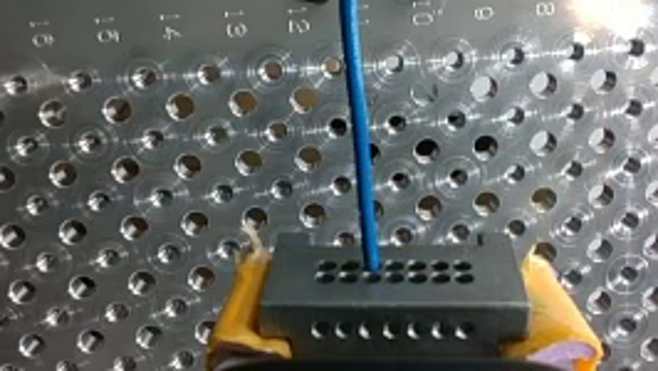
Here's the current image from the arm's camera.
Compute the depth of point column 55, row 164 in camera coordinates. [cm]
25.2
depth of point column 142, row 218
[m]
0.259
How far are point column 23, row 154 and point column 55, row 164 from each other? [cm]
1.0
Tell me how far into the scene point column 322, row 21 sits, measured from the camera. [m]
0.239
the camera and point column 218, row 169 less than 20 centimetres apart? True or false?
false
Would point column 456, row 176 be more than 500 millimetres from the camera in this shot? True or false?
false
